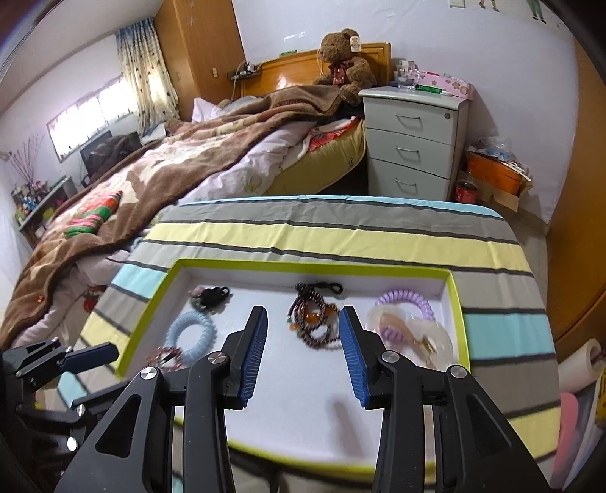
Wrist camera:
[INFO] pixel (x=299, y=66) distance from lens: 1227 millimeters
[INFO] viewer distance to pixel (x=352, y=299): 201 millimeters
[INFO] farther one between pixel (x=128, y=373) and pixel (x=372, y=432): pixel (x=128, y=373)
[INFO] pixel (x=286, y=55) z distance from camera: 1220 millimeters
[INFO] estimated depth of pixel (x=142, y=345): 178 millimeters
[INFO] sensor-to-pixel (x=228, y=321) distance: 205 millimeters
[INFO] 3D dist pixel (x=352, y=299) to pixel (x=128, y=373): 224 millimeters
